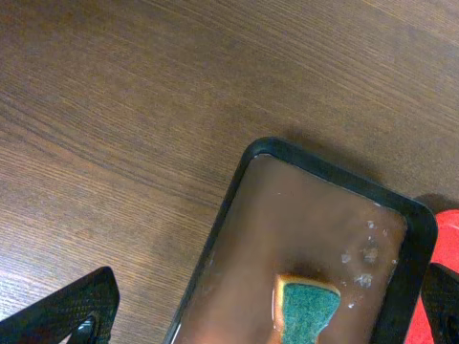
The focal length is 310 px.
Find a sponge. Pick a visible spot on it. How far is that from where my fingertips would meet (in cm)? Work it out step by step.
Where the fingertips would meet: pixel (270, 282), depth: about 9.5 cm
Sponge: pixel (306, 297), depth: about 26.0 cm
Ahead = object depth - fingertip depth = 26.0 - 9.5 = 16.5 cm
Right of the fingertips: about 2.9 cm
Down from the fingertips: about 7.1 cm
Distance = sqrt(ahead^2 + right^2 + down^2) = sqrt(16.5^2 + 2.9^2 + 7.1^2) = 18.2 cm
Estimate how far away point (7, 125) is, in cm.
26.1
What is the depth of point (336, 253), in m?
0.297
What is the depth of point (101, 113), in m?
0.277
